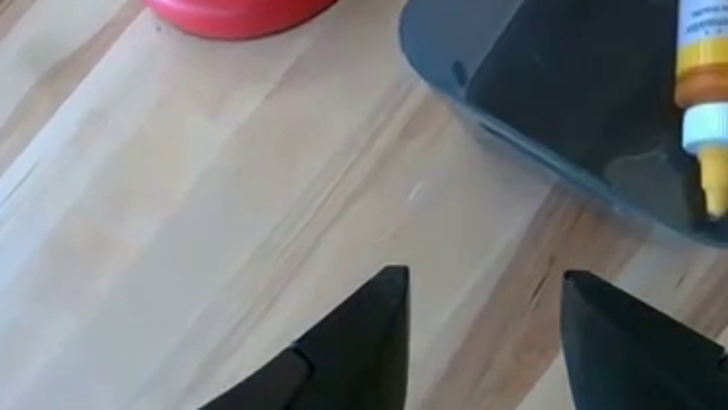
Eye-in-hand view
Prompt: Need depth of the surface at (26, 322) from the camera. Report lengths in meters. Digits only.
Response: 0.322

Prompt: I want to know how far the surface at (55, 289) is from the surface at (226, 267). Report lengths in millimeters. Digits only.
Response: 88

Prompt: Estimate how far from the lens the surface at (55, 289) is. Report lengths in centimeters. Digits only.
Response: 32.1

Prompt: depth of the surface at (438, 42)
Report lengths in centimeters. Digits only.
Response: 29.2

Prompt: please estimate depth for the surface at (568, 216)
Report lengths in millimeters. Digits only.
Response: 261

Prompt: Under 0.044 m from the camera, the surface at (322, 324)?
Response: no

